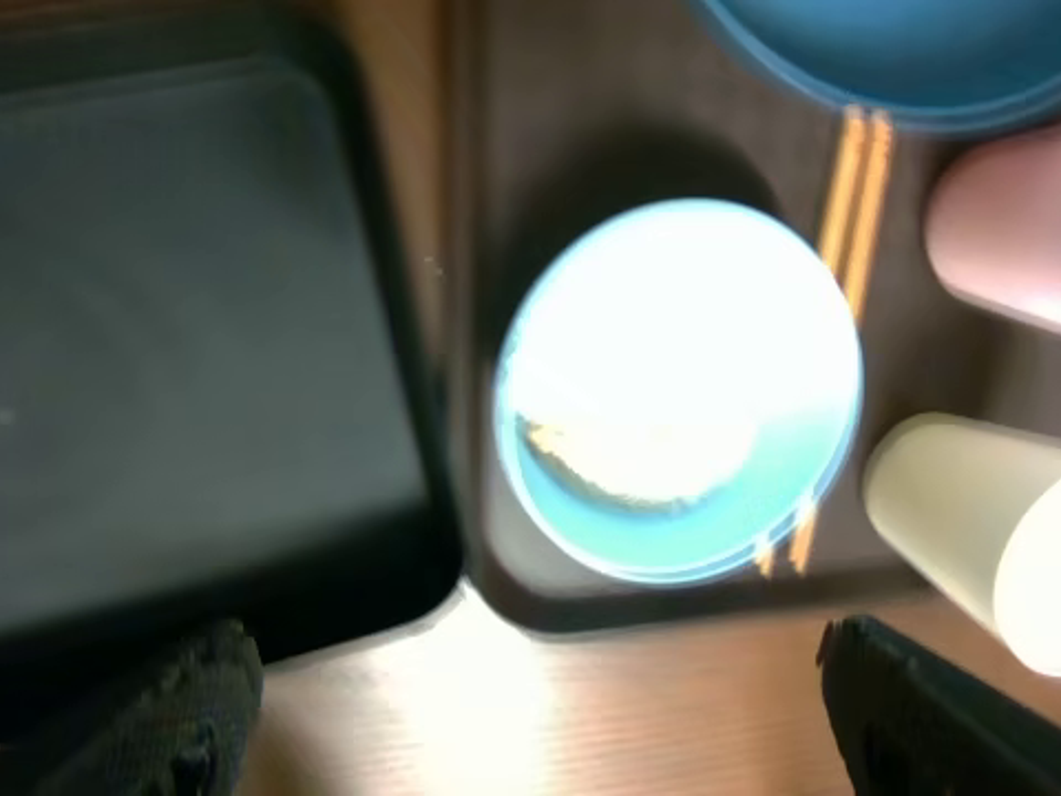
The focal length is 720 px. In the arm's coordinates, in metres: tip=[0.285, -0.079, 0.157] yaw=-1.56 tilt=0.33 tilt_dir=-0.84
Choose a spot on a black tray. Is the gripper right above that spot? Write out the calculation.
Black tray: at (135, 461)
Where the gripper would land: (415, 391)
Gap right in the picture ≈ -0.091 m
Gap up in the picture ≈ -0.022 m
Picture right, in the arm's axes = (cos(yaw), sin(yaw)) = (cos(-1.56), sin(-1.56)) = (0.011, -1.000)
Picture up, in the arm's axes = (-sin(yaw), cos(yaw)) = (1.000, 0.011)
Move = gap right × picture right + gap up × picture up = -0.091 × (0.011, -1.000) + (-0.022) × (1.000, 0.011) = (-0.023, 0.091) m
Target = tip + move = (0.285, -0.079) + (-0.023, 0.091) = (0.262, 0.012) m
Distance to move = √((-0.023)² + 0.091²) = 0.094 m
Lined up (within 0.02 m)? 0.094 ≥ 0.02, so no
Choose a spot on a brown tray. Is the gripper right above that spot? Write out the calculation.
Brown tray: at (611, 118)
Where the gripper would land: (415, 391)
Gap right in the picture ≈ 0.069 m
Gap up in the picture ≈ 0.091 m
Picture right, in the arm's axes = (cos(yaw), sin(yaw)) = (cos(-1.56), sin(-1.56)) = (0.011, -1.000)
Picture up, in the arm's axes = (-sin(yaw), cos(yaw)) = (1.000, 0.011)
Move = gap right × picture right + gap up × picture up = 0.069 × (0.011, -1.000) + 0.091 × (1.000, 0.011) = (0.092, -0.068) m
Target = tip + move = (0.285, -0.079) + (0.092, -0.068) = (0.377, -0.147) m
Distance to move = √(0.092² + (-0.068)²) = 0.114 m
Lined up (within 0.02 m)? 0.114 ≥ 0.02, so no
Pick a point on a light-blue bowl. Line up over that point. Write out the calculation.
Light-blue bowl: at (695, 264)
Where the gripper would land: (415, 391)
Gap right in the picture ≈ 0.089 m
Gap up in the picture ≈ 0.043 m
Picture right, in the arm's axes = (cos(yaw), sin(yaw)) = (cos(-1.56), sin(-1.56)) = (0.011, -1.000)
Picture up, in the arm's axes = (-sin(yaw), cos(yaw)) = (1.000, 0.011)
Move = gap right × picture right + gap up × picture up = 0.089 × (0.011, -1.000) + 0.043 × (1.000, 0.011) = (0.044, -0.089) m
Target = tip + move = (0.285, -0.079) + (0.044, -0.089) = (0.329, -0.168) m
Distance to move = √(0.044² + (-0.089)²) = 0.099 m
Lined up to begin with (within 0.02 m)? 0.099 ≥ 0.02, so no
